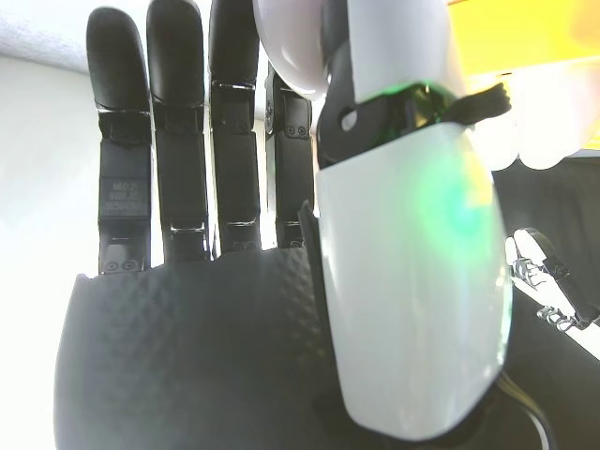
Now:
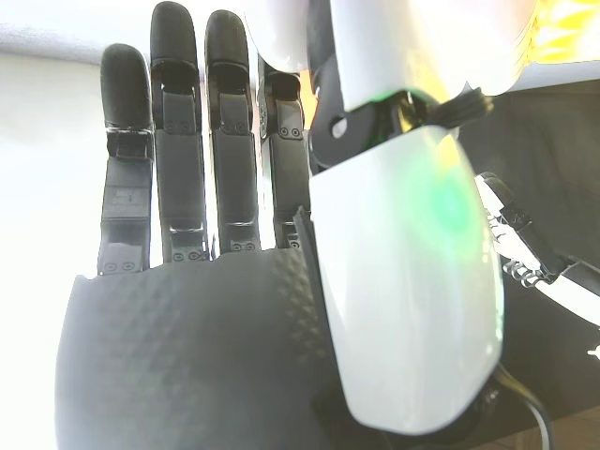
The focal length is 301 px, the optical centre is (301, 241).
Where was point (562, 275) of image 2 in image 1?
[593, 322]
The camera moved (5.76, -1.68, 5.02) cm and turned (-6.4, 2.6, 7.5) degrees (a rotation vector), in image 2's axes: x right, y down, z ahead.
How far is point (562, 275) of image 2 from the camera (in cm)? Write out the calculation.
In image 1: (593, 322)
Lens distortion: too large to triangulate
Depth by eye: about 23.8 cm
